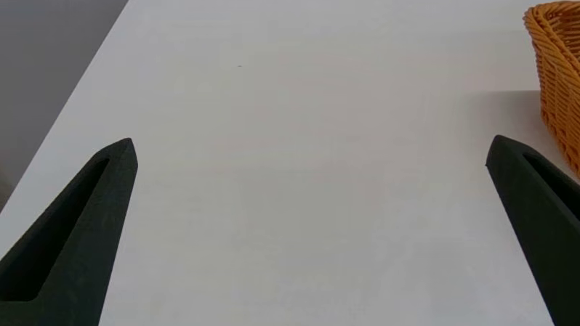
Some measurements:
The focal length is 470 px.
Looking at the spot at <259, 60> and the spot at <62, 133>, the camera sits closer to the spot at <62, 133>.
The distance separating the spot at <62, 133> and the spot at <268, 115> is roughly 196 millimetres.
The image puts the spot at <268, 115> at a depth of 454 millimetres.
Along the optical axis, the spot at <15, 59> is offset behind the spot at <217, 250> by 449 millimetres.
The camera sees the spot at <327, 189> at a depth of 379 millimetres.
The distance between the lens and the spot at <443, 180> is 384 millimetres.
